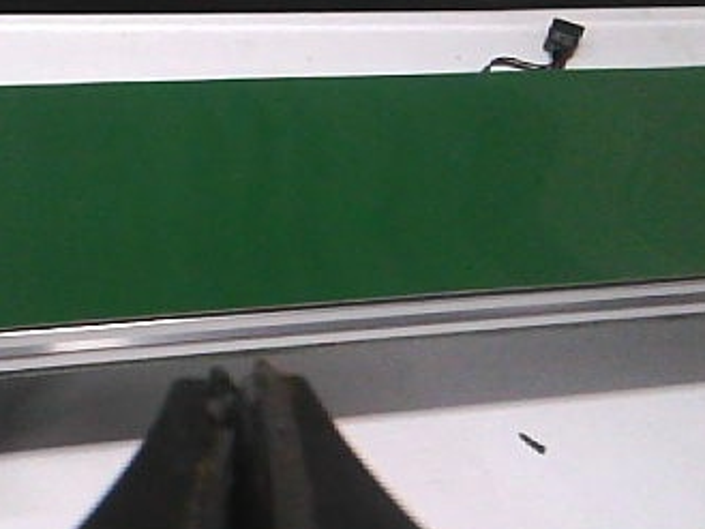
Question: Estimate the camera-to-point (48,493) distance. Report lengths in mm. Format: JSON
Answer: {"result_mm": 399}

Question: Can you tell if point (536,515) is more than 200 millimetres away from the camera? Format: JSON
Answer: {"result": true}

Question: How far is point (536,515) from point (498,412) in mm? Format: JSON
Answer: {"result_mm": 51}

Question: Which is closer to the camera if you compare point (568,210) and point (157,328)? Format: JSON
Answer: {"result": "point (157,328)"}

